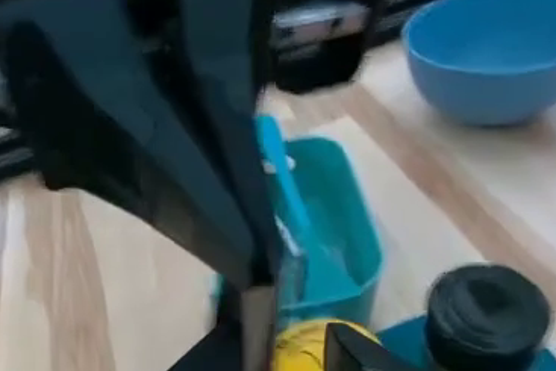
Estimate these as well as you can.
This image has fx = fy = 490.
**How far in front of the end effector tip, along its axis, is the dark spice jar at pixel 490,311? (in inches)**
2.8 inches

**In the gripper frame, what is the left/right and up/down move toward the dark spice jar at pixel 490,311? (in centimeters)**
8.4 centimeters to the right, then 2.9 centimeters down

